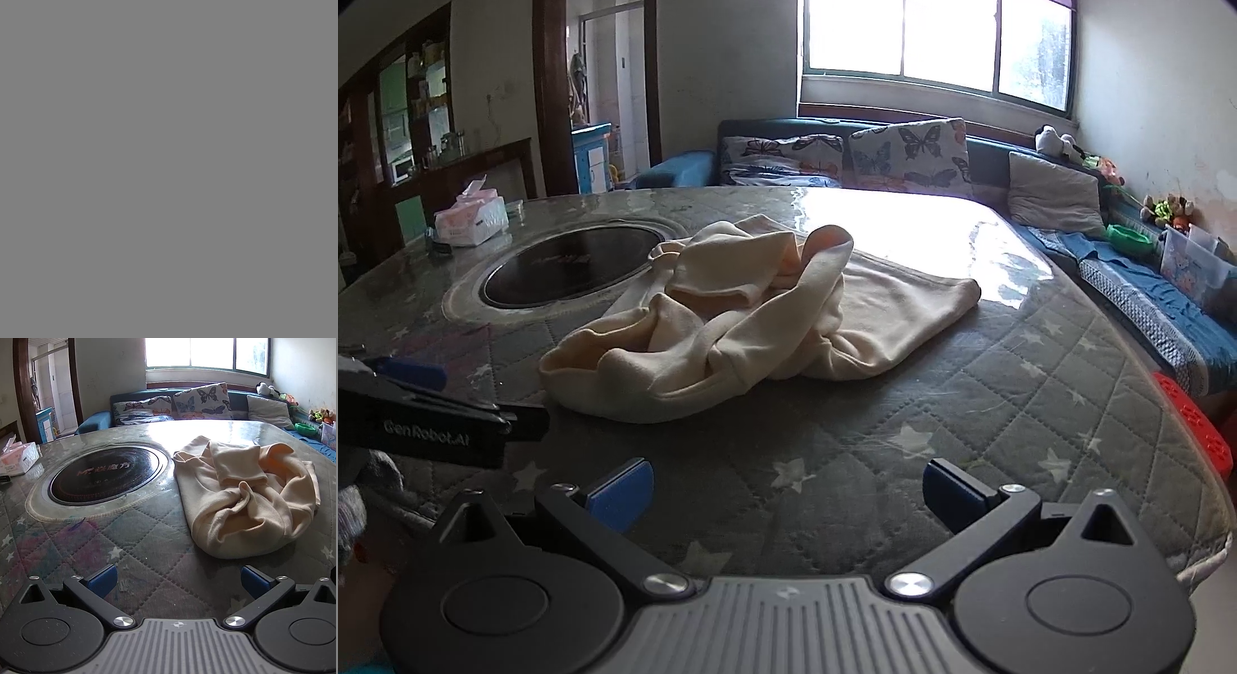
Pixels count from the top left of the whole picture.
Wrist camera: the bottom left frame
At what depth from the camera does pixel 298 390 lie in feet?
6.156

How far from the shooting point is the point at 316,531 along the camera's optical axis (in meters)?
0.196

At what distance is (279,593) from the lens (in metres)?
0.072

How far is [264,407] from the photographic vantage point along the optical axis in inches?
73.09

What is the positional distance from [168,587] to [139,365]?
2251 millimetres

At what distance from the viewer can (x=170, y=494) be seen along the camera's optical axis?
27.4cm

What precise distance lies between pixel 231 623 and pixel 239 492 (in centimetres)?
18.0

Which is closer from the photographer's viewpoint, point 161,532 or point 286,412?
point 161,532

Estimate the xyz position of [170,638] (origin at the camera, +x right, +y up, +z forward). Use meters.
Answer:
(0.000, -0.043, 0.052)

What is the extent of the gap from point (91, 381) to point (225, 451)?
7.051 feet

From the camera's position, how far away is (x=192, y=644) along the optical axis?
49 millimetres

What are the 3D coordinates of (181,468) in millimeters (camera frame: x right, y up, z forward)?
(21, 60, 304)

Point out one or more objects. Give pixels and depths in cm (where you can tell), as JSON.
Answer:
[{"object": "round black cooktop", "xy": [106, 475], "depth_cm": 34.6}, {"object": "crumpled cream garment", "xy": [245, 498], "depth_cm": 19.7}, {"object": "tissue box", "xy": [17, 458]}]

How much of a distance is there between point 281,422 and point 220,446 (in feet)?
7.048

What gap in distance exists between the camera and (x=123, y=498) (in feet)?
0.894

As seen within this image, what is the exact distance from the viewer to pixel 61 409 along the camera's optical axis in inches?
135.67

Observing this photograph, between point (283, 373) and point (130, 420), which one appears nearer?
point (130, 420)

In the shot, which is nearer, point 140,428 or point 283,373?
point 140,428
